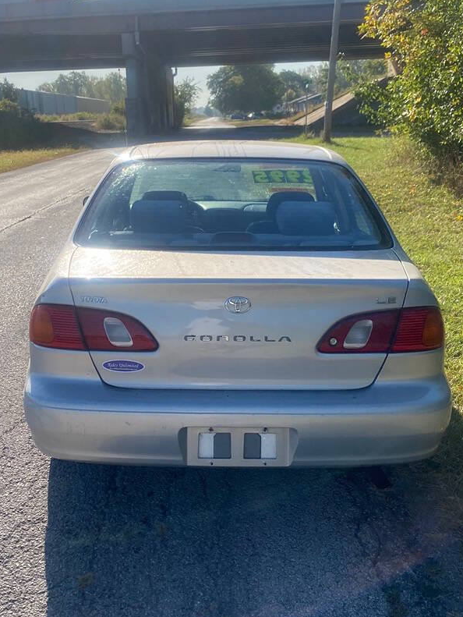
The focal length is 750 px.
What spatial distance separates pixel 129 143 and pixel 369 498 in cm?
3712

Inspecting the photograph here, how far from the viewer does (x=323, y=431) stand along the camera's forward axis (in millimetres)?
2847

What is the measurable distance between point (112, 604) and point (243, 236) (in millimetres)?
1621

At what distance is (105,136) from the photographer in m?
48.6

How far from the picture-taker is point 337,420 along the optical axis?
2841 mm

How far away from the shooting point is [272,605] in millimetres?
2707

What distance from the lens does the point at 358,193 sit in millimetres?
3838

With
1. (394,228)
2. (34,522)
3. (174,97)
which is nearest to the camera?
(34,522)

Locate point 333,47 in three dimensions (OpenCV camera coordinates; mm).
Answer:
(3631, -9335, 26836)

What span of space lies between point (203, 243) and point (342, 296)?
2.48ft

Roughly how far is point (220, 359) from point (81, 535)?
39.4 inches

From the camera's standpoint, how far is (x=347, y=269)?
2.99 m

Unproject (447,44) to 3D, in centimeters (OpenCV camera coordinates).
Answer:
(315, -385, 1098)

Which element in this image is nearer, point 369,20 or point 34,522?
point 34,522

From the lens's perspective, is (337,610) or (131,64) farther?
(131,64)

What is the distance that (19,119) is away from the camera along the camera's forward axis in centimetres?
4147

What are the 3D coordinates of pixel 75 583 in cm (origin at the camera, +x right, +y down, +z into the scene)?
(-59, 104, 280)

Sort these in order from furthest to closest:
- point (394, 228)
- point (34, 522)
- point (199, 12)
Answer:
point (199, 12), point (394, 228), point (34, 522)

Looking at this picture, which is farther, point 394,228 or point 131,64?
point 131,64

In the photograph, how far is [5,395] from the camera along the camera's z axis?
4.59m

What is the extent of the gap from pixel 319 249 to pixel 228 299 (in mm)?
631

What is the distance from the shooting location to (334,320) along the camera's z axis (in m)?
2.86

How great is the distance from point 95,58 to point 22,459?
156ft
